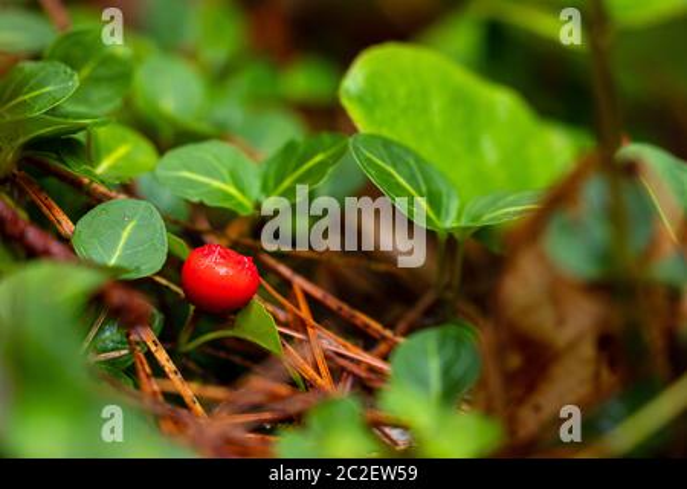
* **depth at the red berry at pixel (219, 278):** 13.5cm.
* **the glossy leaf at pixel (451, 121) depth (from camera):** 17.8cm.
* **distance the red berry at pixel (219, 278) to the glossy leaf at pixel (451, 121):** 5.5cm.
